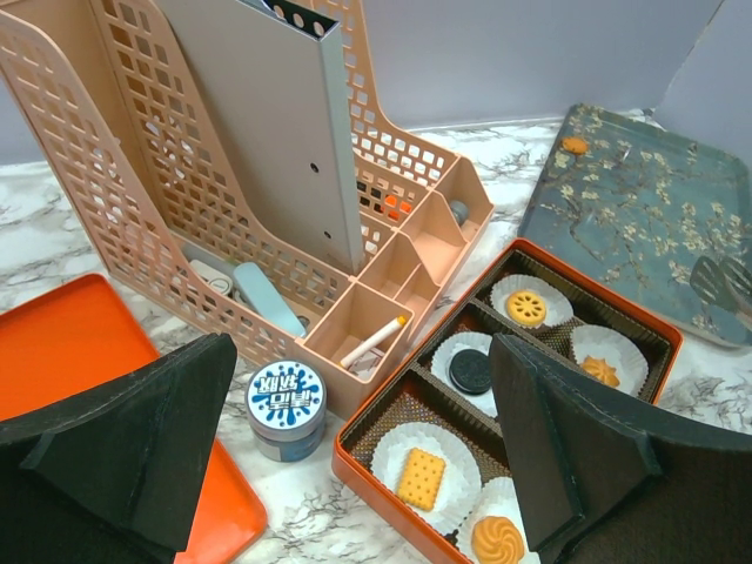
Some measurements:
Ignoring left and right, is the teal floral tray seen at (653, 200) up or down from the orange cookie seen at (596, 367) in the picture? Up.
If the robot picked up the round blue-and-white tin seen at (286, 396), which horizontal direction would it need to carry it to reach the teal floral tray seen at (653, 200)? Right.
Is the round blue-and-white tin seen at (286, 396) too big across to fit between gripper fingers set to 10 centimetres? Write 1 for yes and 0 for no. 0
In the image, does the orange swirl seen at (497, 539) appear up or down from the round blue-and-white tin seen at (286, 396)? Down.
Using the round blue-and-white tin seen at (286, 396) as the baseline, is the teal floral tray seen at (653, 200) farther from the camera or closer to it? Farther.
